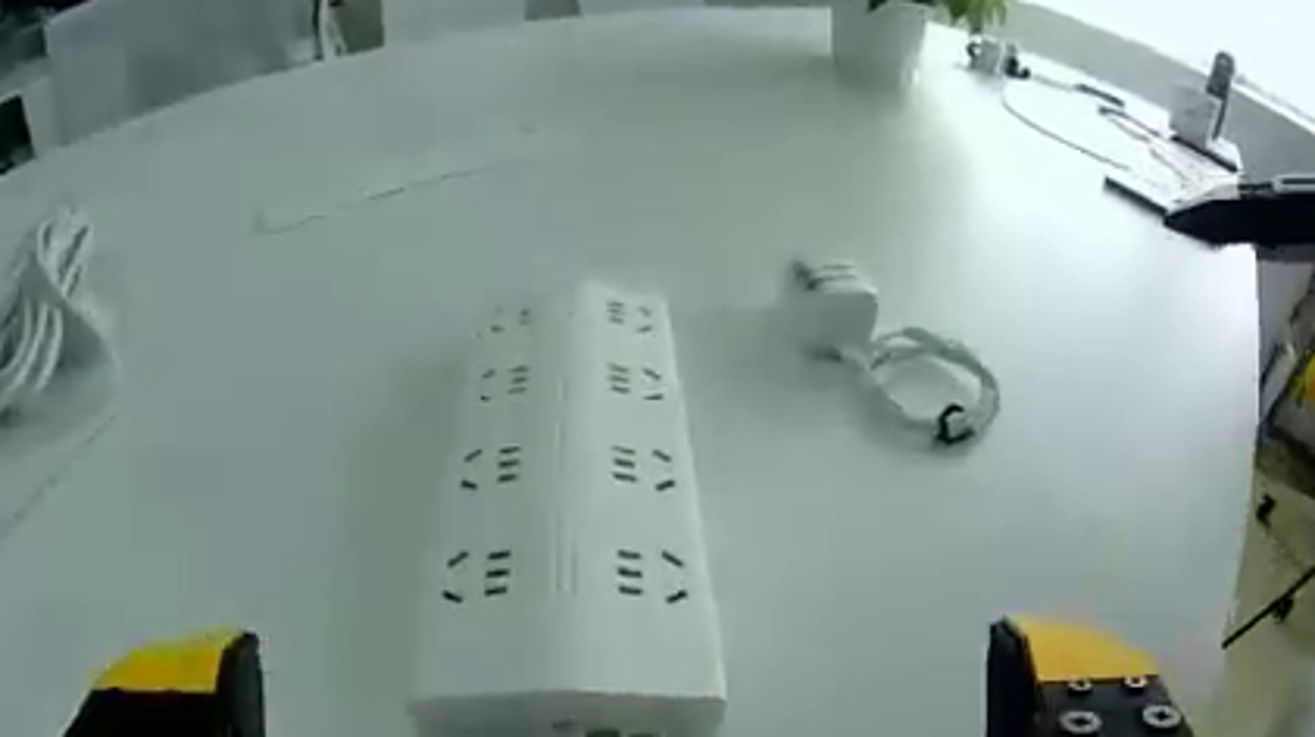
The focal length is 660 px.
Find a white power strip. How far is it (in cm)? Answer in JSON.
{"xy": [570, 613], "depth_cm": 17.3}
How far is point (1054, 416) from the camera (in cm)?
27.8
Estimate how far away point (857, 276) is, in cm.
31.2
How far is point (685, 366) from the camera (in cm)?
31.1
